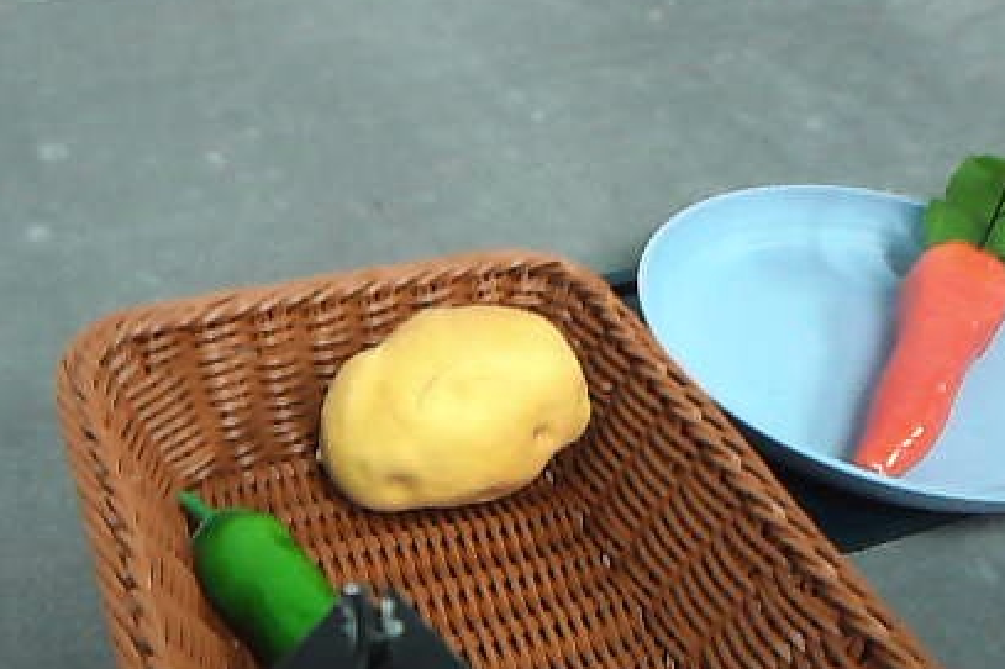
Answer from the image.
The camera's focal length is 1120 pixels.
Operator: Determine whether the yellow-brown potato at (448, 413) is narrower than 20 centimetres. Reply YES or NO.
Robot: YES
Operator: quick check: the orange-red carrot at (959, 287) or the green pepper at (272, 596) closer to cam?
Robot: The green pepper
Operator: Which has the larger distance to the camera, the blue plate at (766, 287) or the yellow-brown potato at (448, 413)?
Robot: The blue plate
